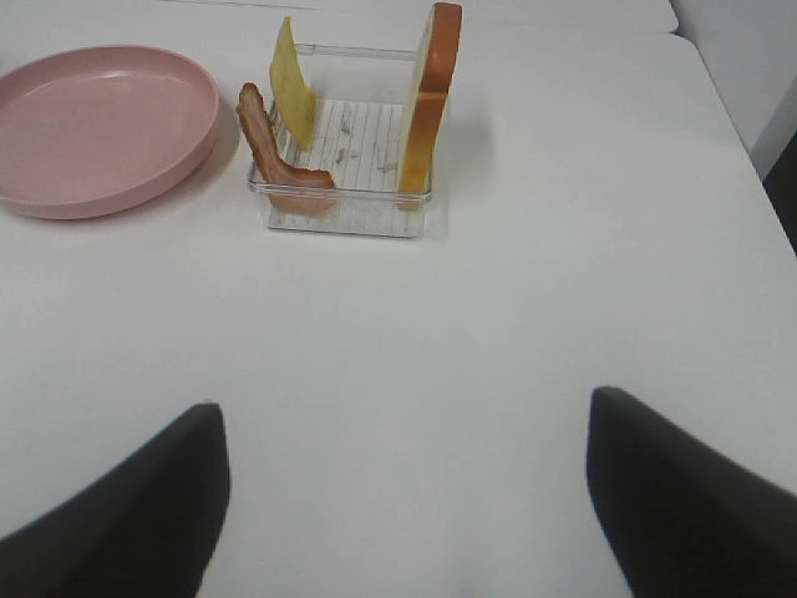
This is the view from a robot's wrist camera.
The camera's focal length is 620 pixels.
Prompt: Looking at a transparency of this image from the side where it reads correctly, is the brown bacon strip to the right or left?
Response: left

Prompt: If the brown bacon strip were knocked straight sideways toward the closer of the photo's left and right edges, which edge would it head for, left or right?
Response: left

